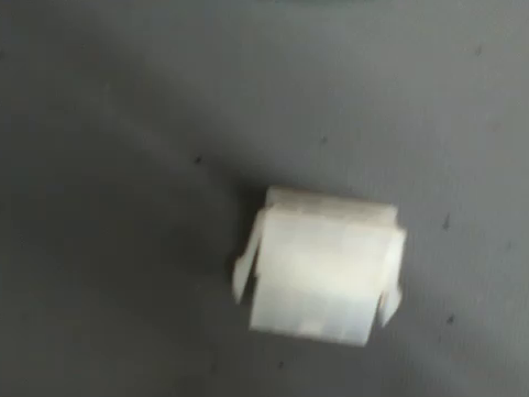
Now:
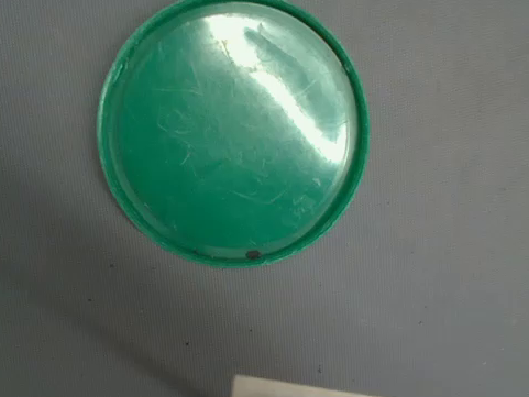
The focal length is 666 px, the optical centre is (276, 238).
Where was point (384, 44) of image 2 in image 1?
out of view
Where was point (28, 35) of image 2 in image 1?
out of view
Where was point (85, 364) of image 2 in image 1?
[11, 184]
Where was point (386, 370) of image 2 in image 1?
out of view
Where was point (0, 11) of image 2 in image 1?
out of view
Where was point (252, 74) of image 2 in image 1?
out of view
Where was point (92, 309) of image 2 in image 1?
[18, 76]
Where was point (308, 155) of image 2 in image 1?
out of view
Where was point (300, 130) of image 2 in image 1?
out of view
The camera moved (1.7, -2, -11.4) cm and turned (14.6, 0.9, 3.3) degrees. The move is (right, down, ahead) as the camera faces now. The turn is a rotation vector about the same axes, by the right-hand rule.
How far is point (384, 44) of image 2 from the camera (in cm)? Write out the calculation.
Same point in image 1: out of view, so can't triangulate
Estimated depth ≈ 21.9 cm
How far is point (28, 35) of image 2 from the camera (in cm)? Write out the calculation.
Same point in image 1: out of view, so can't triangulate
Estimated depth ≈ 21.4 cm
